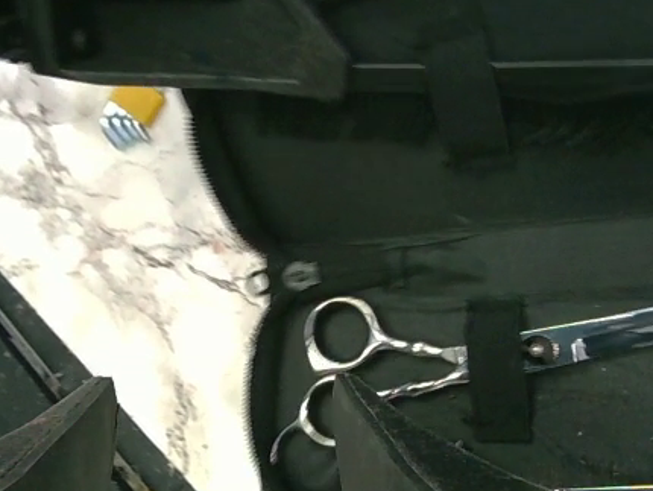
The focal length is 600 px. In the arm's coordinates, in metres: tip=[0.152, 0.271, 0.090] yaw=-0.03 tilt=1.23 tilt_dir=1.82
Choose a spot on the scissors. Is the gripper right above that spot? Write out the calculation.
Scissors: pixel (558, 345)
Going straight down, the gripper lands at: (363, 410)
Offset right in the picture ~ 0.065 m
Offset up in the picture ~ 0.012 m
Picture right, in the arm's axes = (cos(yaw), sin(yaw)) = (cos(-0.03), sin(-0.03)) = (1.000, -0.030)
Picture up, in the arm's axes = (-sin(yaw), cos(yaw)) = (0.030, 1.000)
Move = offset right * picture right + offset up * picture up = 0.065 * (1.000, -0.030) + 0.012 * (0.030, 1.000) = (0.065, 0.010) m
Target = tip + move = (0.152, 0.271) + (0.065, 0.010) = (0.217, 0.281) m
Length of the move = sqrt(0.065**2 + 0.010**2) = 0.066 m
Lined up (within 0.02 m)? 0.066 >= 0.02, so no
